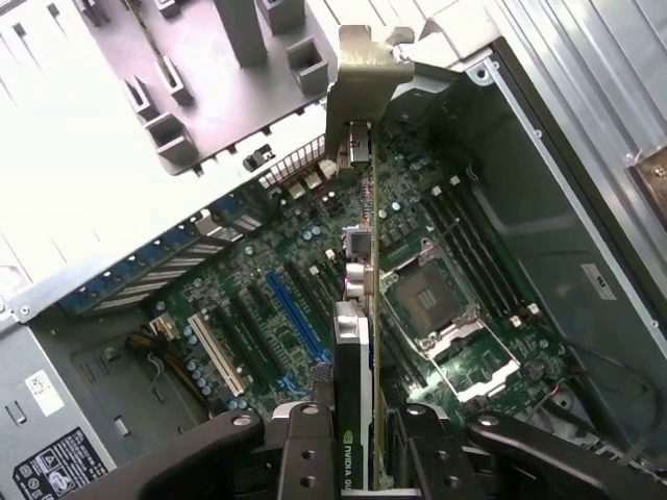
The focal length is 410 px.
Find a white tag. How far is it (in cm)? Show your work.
Pixel: (38, 382)
Opposite edges: (33, 374), (55, 411)
Apparent span = √((55 - 33)² + (411 - 374)²) = 43 px
Physical span ≈ 2.6 cm
Distance from the camera = focal length · physical span / apparent span = 410 · 2.6 / 43 = 24.8 cm
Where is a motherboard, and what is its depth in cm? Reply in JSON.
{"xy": [246, 320], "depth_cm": 38.8}
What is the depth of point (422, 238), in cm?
39.7
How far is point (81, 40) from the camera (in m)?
0.417
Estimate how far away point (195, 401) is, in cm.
38.2
